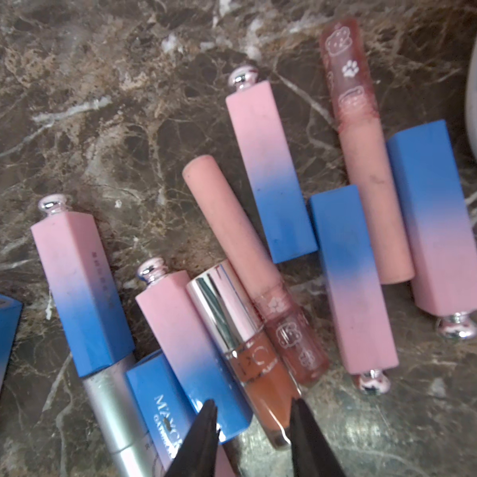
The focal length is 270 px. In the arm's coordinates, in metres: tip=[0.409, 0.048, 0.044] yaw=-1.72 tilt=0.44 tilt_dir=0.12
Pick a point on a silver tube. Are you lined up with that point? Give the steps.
Silver tube: at (131, 449)
Spot straight below the gripper: (258, 368)
Gap right in the image ≈ -0.055 m
Gap up in the image ≈ -0.036 m
Image right, in the arm's axes = (cos(yaw), sin(yaw)) = (cos(-1.72), sin(-1.72)) = (-0.149, -0.989)
Image up, in the arm's axes = (-sin(yaw), cos(yaw)) = (0.989, -0.149)
Move = gap right × image right + gap up × image up = -0.055 × (-0.149, -0.989) + (-0.036) × (0.989, -0.149) = (-0.027, 0.060) m
Goal = tip + move = (0.409, 0.048) + (-0.027, 0.060) = (0.382, 0.108) m
Length of the move = √((-0.027)² + 0.060²) = 0.066 m
Lined up (within 0.02 m)? 0.066 ≥ 0.02, so no
